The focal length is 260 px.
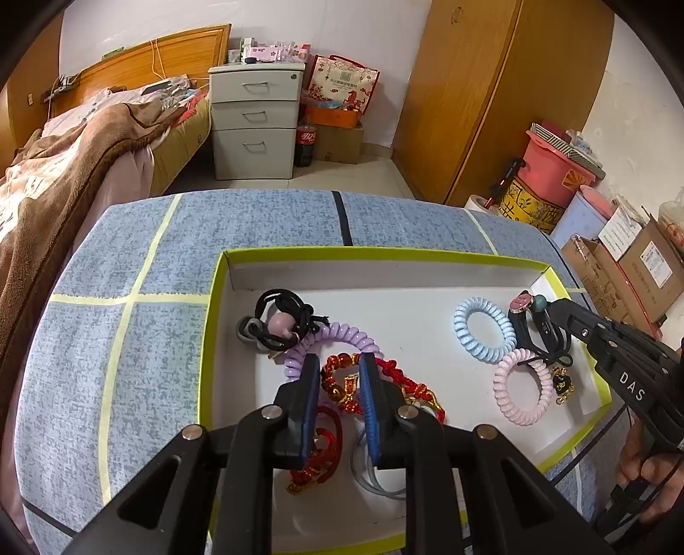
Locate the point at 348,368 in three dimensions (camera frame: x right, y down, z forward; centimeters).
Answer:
(0.6, 3.9, 13.5)

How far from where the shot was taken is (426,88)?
0.945 m

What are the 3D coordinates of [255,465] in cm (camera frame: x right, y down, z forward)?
(-2.0, 4.2, 5.2)

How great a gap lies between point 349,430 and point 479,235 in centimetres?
22.6

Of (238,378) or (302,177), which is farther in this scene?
(302,177)

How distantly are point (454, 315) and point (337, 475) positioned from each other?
12.8cm

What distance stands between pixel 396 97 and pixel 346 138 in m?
0.450

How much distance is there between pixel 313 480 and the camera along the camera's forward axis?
0.094 metres

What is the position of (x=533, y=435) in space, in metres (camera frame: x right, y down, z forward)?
(0.133, 0.096, 0.122)

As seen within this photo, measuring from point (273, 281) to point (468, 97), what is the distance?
3.362 feet

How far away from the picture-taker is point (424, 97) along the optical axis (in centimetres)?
98.3

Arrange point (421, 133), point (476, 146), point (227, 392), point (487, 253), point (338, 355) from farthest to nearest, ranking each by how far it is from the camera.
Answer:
point (421, 133)
point (476, 146)
point (487, 253)
point (338, 355)
point (227, 392)

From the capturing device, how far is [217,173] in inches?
41.69

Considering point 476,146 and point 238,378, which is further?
point 476,146

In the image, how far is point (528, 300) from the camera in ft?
0.546

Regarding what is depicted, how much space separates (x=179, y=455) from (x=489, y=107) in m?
1.039

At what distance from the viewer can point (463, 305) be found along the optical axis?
17.0 cm

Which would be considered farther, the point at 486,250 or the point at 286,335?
the point at 486,250

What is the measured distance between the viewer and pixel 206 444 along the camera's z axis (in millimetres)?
61

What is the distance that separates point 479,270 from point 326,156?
1.370 meters

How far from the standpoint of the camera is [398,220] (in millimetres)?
224

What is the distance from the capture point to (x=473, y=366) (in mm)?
149

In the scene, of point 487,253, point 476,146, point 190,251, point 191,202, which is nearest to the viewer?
point 190,251
